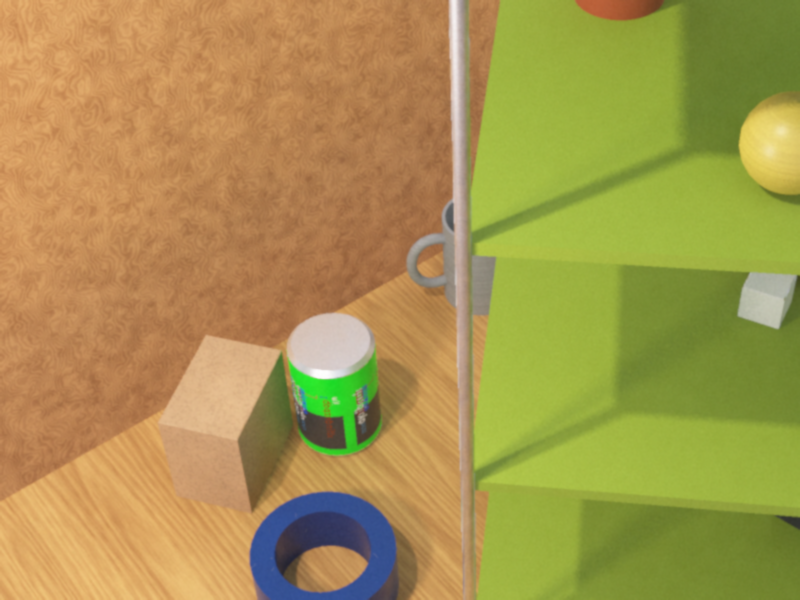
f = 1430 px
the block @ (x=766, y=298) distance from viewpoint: 100.7 cm.
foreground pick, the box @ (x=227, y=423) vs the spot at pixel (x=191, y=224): The box @ (x=227, y=423).
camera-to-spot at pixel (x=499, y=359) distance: 101.3 cm.
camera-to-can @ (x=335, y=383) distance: 117.2 cm.
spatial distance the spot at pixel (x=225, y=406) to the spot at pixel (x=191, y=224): 31.6 cm.
